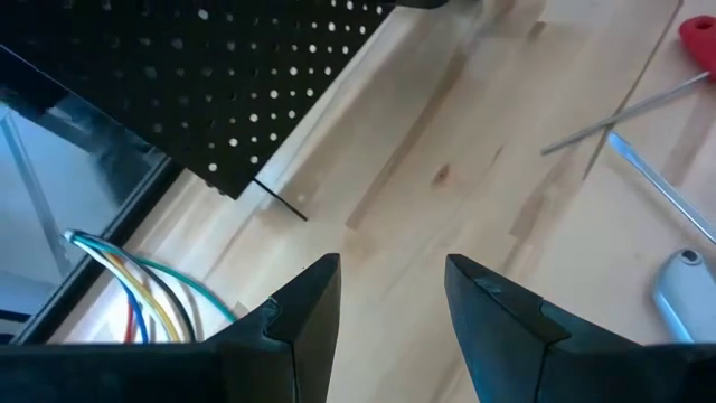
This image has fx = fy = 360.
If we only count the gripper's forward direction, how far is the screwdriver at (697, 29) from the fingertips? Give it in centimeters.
About 14.8cm along the axis.
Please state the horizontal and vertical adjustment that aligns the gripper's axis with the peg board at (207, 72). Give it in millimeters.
Move the gripper 118mm left and 57mm up.
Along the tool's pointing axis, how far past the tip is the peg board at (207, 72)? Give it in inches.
About 6.8in.
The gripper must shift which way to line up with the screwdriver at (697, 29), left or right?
Right!
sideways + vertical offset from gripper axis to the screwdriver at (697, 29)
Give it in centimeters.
You'd move 19.5cm right and 8.1cm up.
